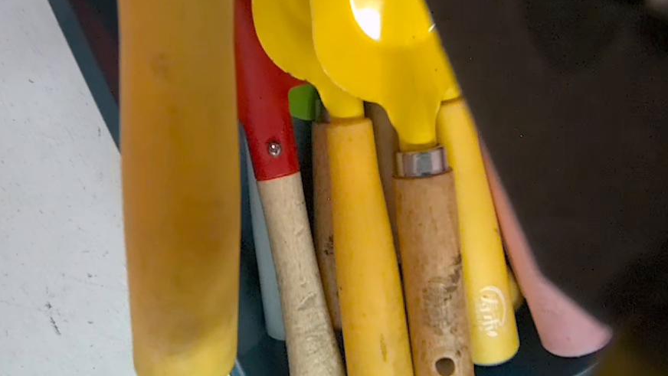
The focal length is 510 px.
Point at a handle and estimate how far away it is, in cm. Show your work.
Position in the image: (201, 161)
Edges: (121, 143), (237, 140)
Apparent size = √((237 - 121)² + (143 - 140)²) = 116 px
True size ≈ 2.2 cm
Distance from the camera = focal length · true size / apparent size = 510 · 2.2 / 116 = 9.7 cm
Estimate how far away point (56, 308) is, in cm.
24.8
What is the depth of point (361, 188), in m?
0.186
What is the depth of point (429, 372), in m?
0.190
